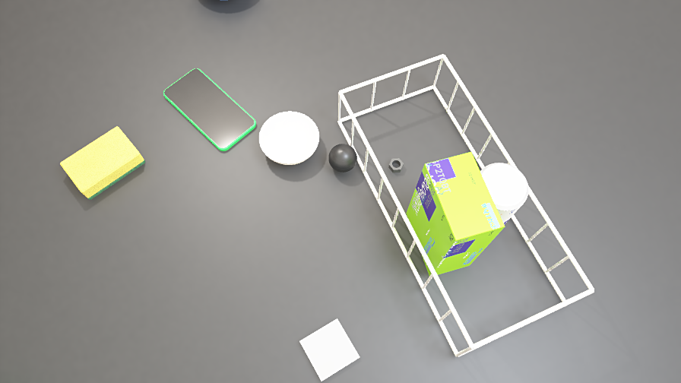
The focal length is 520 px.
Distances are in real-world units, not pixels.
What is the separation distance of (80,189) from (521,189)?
60.2cm

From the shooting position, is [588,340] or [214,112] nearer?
[588,340]

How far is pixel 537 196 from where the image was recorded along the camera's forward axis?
0.774 metres

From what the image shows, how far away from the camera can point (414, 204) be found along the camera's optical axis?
699 millimetres

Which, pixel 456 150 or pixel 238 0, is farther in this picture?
pixel 238 0

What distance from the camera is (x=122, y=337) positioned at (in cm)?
67.8

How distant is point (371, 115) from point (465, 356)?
1.271ft

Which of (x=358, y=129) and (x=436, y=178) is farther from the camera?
(x=358, y=129)

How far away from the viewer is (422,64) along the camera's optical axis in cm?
76.6

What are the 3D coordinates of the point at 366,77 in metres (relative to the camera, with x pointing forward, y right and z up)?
(0.856, 0.044, 0.190)

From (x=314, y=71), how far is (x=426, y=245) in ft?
1.166

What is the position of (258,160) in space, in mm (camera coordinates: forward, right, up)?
(788, -126, 47)

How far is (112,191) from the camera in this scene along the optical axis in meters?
0.763

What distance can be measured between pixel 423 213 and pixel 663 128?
0.458 m

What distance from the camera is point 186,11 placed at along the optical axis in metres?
0.904

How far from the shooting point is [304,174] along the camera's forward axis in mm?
781

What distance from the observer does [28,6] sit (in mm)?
902
